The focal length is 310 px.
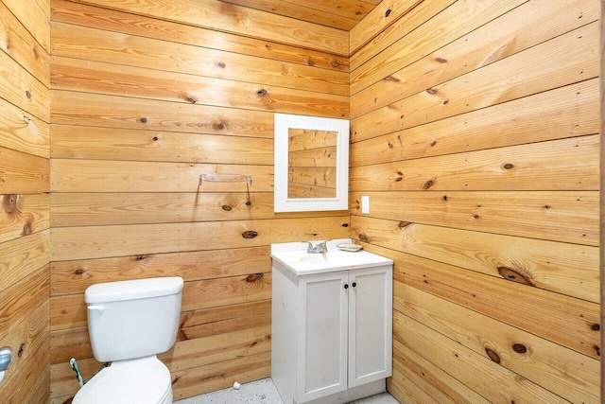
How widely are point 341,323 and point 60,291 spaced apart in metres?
1.48

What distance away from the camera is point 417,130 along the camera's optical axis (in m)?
1.60

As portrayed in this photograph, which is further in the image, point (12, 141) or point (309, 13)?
point (309, 13)

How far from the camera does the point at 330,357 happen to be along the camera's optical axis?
1649mm

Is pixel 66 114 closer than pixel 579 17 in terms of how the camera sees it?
No

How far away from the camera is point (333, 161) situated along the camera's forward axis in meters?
2.12

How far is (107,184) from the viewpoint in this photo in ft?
5.39

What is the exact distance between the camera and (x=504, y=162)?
1.18 m

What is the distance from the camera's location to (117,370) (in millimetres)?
1372

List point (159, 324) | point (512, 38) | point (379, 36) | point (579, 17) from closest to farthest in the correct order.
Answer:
point (579, 17)
point (512, 38)
point (159, 324)
point (379, 36)

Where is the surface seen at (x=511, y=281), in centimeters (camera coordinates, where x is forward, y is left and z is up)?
(117, -80, -30)

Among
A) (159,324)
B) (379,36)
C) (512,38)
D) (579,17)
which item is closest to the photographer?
(579,17)

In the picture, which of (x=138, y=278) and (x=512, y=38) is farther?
(x=138, y=278)

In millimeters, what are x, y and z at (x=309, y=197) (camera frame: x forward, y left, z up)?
(2059, -48, 32)

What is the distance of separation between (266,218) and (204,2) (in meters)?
1.33

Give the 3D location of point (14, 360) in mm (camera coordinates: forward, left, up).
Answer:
(1217, 1142, -630)

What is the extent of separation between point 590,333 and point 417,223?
78 cm

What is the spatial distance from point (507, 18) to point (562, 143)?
1.78 feet

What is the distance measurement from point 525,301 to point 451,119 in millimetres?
805

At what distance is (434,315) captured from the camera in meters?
1.52

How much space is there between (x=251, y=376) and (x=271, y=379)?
0.13m

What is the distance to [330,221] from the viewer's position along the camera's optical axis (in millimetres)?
2135

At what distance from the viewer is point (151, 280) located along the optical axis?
5.44 feet
